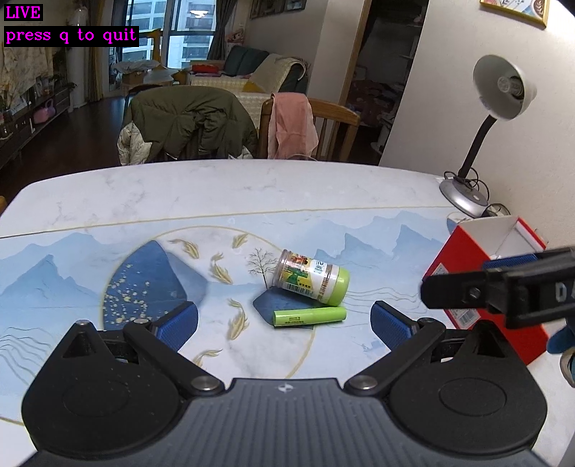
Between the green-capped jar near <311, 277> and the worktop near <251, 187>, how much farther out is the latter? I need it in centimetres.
18.5
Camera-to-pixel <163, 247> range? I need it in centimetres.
32.6
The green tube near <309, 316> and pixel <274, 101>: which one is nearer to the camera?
green tube near <309, 316>
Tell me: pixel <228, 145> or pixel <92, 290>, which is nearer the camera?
pixel <92, 290>
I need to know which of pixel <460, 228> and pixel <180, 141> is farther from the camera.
pixel <180, 141>
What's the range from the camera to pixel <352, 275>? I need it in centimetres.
35.0
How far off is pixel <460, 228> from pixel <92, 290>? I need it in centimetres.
46.0
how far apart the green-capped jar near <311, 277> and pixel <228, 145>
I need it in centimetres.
95.3
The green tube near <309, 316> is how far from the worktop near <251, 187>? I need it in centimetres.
27.3
